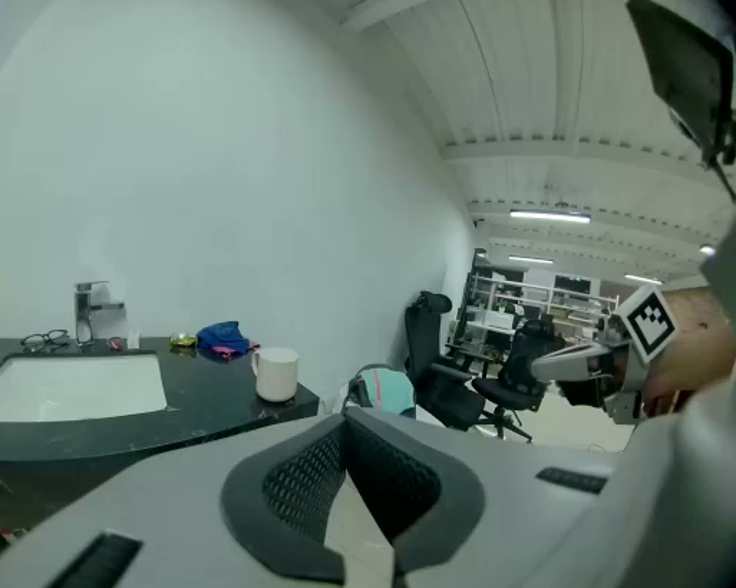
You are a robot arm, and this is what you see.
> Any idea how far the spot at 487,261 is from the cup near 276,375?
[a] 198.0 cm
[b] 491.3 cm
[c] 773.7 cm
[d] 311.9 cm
d
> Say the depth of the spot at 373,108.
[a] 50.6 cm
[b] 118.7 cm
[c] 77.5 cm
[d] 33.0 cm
b
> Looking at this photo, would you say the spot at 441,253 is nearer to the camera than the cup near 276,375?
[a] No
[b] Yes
a
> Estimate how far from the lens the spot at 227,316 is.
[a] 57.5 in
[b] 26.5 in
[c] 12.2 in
b
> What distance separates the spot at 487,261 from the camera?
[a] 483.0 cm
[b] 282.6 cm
b
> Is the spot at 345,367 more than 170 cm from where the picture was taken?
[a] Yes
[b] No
b
